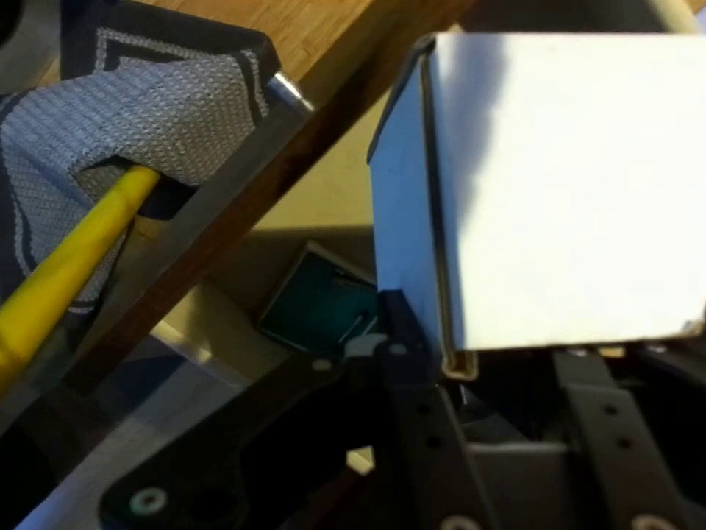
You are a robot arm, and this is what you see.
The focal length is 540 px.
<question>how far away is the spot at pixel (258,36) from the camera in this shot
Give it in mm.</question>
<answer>1253 mm</answer>
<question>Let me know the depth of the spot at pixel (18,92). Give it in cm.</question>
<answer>121.1 cm</answer>
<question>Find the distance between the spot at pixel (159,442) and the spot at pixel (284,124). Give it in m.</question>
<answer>1.800 m</answer>
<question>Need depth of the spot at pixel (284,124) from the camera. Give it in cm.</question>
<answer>25.7 cm</answer>
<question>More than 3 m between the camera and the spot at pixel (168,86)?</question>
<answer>no</answer>
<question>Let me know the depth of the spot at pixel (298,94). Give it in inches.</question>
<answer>10.5 in</answer>
